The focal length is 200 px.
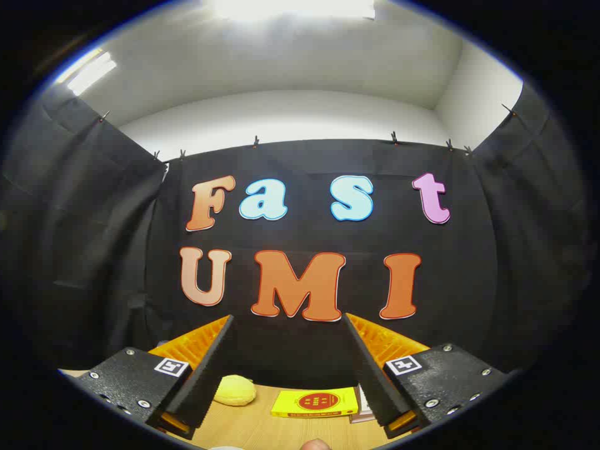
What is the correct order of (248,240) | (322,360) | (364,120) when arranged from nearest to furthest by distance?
(322,360) < (248,240) < (364,120)

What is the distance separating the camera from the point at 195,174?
3.582ft

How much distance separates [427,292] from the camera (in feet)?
2.245

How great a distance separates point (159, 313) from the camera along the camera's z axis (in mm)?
816

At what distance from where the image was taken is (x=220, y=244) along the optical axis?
88.8 cm

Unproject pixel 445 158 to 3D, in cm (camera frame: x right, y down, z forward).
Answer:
(84.4, -44.7, 90.2)

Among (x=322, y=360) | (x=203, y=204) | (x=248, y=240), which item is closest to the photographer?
(x=322, y=360)

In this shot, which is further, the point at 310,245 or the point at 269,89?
the point at 269,89

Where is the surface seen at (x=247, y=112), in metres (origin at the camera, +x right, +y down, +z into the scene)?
(-0.608, -1.566, 2.062)

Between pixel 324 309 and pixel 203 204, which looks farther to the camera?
pixel 203 204

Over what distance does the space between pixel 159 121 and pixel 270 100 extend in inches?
71.26

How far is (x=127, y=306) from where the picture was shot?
0.714 metres

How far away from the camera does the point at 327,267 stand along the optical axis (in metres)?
0.777

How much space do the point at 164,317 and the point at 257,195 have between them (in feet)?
2.939

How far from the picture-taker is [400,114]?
2.016m

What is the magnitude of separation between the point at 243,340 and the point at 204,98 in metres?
3.231

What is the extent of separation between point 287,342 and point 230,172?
0.993 metres

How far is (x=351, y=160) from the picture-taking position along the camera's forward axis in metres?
0.954

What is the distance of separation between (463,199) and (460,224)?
0.579 ft

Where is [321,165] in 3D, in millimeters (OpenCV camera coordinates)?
(108, -335, 965)

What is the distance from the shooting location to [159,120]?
2.237 metres

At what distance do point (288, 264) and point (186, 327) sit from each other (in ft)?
2.090
